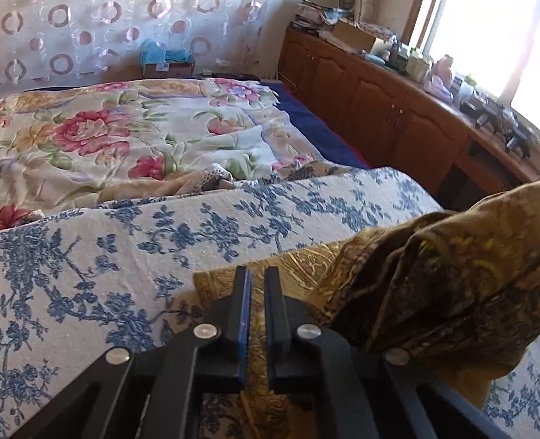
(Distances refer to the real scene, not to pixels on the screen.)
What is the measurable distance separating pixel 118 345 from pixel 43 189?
0.600 meters

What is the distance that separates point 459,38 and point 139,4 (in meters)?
1.977

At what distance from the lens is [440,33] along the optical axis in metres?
1.299

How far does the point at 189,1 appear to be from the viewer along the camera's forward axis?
4.377 feet

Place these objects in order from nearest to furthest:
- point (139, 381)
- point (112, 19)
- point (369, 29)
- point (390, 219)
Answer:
1. point (139, 381)
2. point (390, 219)
3. point (112, 19)
4. point (369, 29)

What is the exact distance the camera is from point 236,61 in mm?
1786

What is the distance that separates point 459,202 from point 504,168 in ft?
1.513

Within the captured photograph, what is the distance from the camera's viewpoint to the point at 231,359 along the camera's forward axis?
2.83 inches

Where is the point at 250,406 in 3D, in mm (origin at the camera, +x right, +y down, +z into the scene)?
(-9, 99, 127)

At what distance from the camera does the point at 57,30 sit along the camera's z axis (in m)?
1.023

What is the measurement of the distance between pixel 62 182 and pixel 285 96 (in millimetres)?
1002

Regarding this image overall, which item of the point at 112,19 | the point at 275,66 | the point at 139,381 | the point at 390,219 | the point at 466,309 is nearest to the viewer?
the point at 139,381

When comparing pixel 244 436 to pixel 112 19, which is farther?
pixel 112 19

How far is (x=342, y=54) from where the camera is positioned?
4.769 ft

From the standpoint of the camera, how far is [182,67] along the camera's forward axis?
1459mm

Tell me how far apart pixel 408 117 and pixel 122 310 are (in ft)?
4.666

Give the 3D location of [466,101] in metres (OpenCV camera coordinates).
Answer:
(1.046, -0.597, 1.139)

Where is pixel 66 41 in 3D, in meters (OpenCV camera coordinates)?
(-1.201, -1.032, 1.108)

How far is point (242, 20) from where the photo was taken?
1561 millimetres

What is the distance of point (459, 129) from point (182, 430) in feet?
4.460

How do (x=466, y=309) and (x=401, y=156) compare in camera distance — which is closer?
(x=466, y=309)

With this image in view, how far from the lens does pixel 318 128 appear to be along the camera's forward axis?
1050mm

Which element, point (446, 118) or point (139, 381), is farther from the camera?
point (446, 118)
